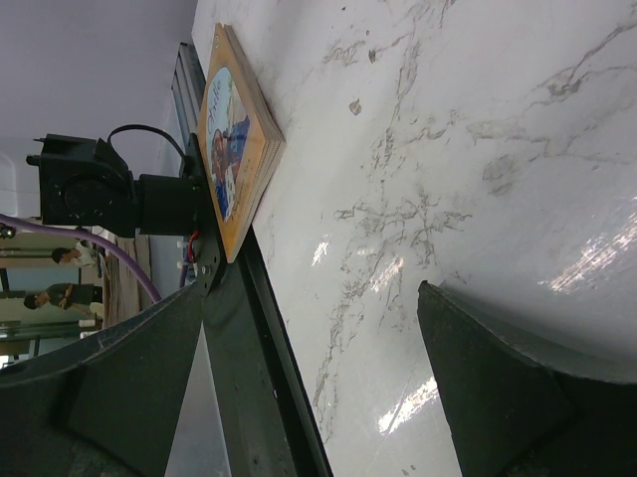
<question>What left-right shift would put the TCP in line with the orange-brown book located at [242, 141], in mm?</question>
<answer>56 mm left</answer>
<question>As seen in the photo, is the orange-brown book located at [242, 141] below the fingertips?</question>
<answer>no</answer>
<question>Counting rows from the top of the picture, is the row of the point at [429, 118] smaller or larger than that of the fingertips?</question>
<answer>smaller</answer>
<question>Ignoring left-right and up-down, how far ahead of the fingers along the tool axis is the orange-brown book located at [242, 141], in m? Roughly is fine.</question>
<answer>0.18 m</answer>
